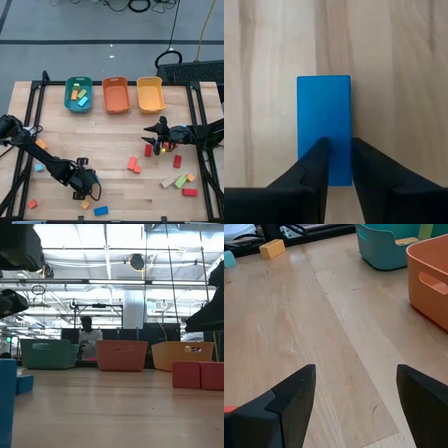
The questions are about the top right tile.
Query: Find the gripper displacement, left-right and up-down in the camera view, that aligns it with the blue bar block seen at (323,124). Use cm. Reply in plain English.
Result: Slide 0.8 centimetres left and 1.5 centimetres up.
